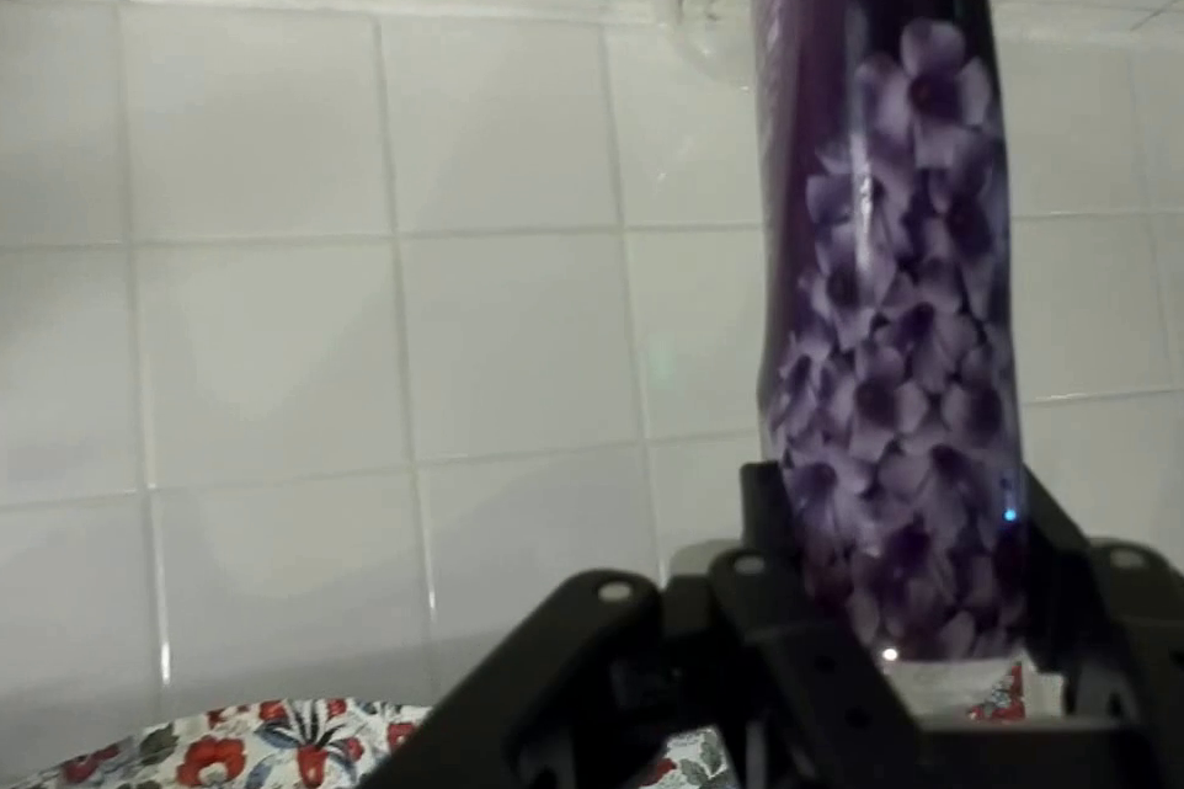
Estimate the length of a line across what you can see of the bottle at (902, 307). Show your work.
True size ≈ 3.7 cm
Opposite edges: (768, 315), (1010, 302)
Size in pixels = √((1010 − 768)² + (315 − 302)²) = 242 px
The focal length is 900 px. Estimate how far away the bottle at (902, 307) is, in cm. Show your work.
Depth = focal length × true size ÷ size in pixels = 900 × 3.7 ÷ 242 = 13.8 cm
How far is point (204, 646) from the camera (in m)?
0.396
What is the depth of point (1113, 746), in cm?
9.3
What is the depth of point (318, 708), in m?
0.373
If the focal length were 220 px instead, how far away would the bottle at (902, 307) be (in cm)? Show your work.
Depth = focal length × true size ÷ size in pixels = 220 × 3.7 ÷ 242 = 3.4 cm
